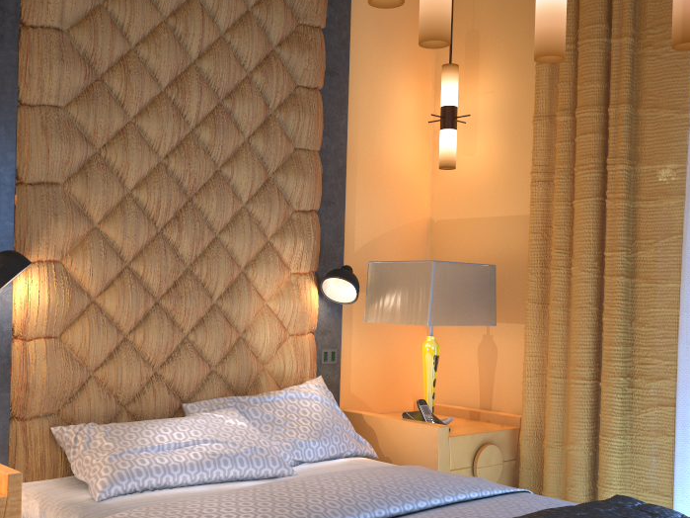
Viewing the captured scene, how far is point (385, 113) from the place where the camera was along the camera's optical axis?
4679 mm

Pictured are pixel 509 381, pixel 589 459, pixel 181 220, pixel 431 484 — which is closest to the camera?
pixel 431 484

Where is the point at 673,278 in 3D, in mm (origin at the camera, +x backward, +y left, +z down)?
(-3739, -1372, 83)

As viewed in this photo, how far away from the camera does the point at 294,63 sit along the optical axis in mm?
4133

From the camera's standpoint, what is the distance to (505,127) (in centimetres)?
459

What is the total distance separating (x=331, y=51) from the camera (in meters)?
4.34

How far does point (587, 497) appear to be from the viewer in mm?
3911

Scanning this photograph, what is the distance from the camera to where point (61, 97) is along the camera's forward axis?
3.32 metres

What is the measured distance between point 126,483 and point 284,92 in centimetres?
197

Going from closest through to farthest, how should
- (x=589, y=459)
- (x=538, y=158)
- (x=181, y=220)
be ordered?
(x=181, y=220) → (x=589, y=459) → (x=538, y=158)

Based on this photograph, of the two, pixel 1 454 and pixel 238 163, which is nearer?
pixel 1 454

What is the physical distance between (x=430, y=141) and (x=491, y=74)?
0.50 meters

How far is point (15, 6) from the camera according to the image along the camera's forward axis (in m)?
3.23

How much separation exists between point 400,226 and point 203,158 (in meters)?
1.37

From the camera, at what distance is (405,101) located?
4.79m

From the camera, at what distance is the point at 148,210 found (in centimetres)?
359

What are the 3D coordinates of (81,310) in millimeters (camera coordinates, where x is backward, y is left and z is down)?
(-3377, 1033, 202)

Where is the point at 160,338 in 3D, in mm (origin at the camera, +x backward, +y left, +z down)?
(-3584, 765, 329)

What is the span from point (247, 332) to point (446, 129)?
4.98ft

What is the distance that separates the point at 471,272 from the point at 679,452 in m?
1.19

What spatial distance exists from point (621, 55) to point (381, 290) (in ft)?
4.84

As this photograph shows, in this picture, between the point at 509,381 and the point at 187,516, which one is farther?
the point at 509,381

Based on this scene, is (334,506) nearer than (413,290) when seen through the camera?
Yes
